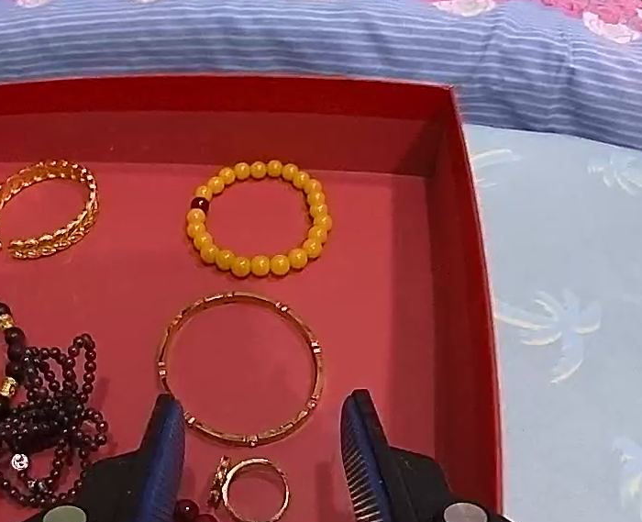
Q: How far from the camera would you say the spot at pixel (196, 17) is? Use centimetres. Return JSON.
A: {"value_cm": 31}
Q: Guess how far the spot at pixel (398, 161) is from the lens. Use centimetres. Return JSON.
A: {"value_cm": 25}
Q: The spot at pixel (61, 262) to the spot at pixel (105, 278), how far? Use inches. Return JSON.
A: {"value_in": 1}
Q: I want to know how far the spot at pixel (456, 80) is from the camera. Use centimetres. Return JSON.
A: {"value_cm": 30}
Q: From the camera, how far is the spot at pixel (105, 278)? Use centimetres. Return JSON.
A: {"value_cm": 21}
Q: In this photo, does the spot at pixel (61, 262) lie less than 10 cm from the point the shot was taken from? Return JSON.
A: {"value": false}
